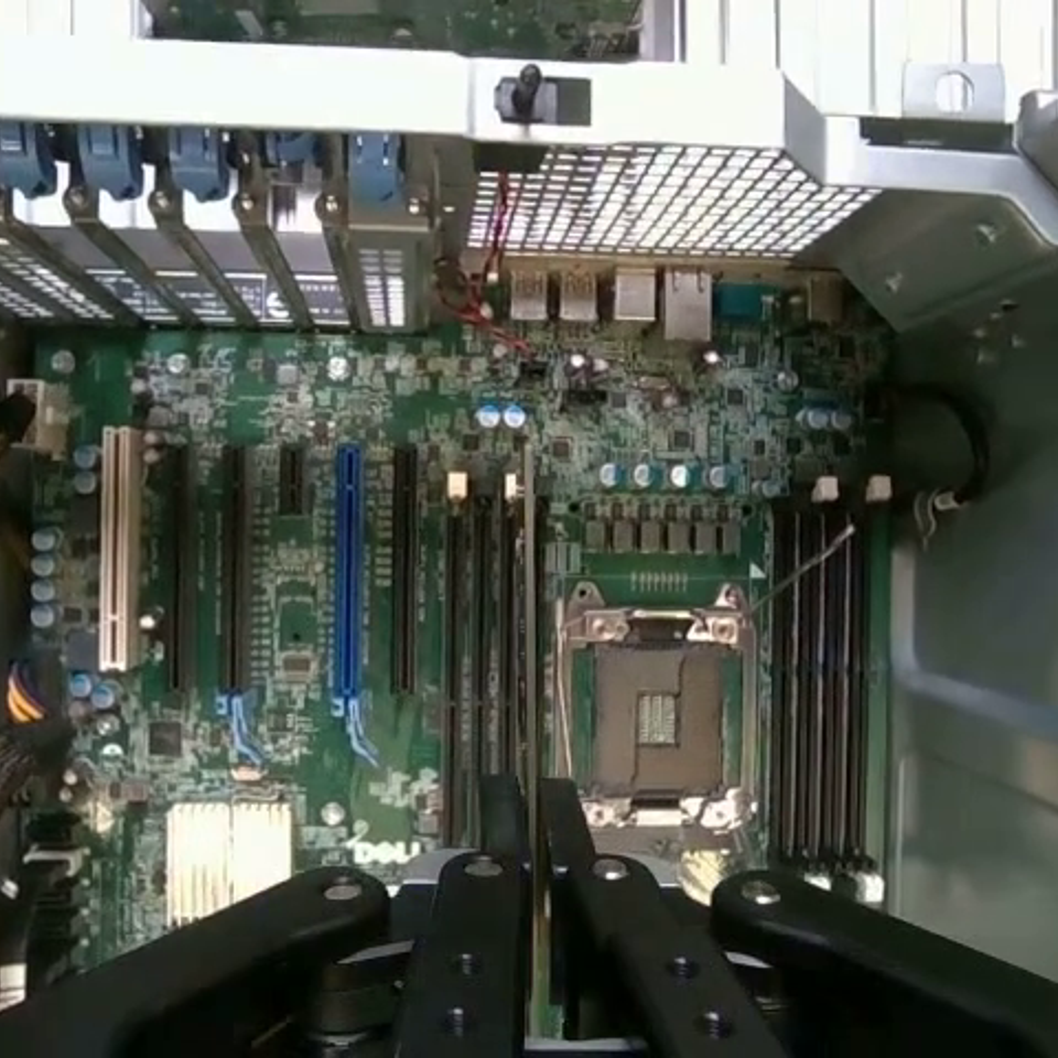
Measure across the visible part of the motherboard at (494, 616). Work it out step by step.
True size ≈ 31.2 cm
Opposite edges: (34, 651), (867, 588)
Size in the image = sqrt((867 - 34)^2 + (651 - 588)^2) = 835 px
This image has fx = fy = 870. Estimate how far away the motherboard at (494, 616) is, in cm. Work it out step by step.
Depth = focal length * true size / size in the image = 870 * 31.2 / 835 = 32.5 cm
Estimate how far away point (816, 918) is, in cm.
9.5
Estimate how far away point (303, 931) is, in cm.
9.2
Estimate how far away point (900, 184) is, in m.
0.196
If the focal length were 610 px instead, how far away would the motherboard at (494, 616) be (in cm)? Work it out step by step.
Depth = focal length * true size / size in the image = 610 * 31.2 / 835 = 22.8 cm
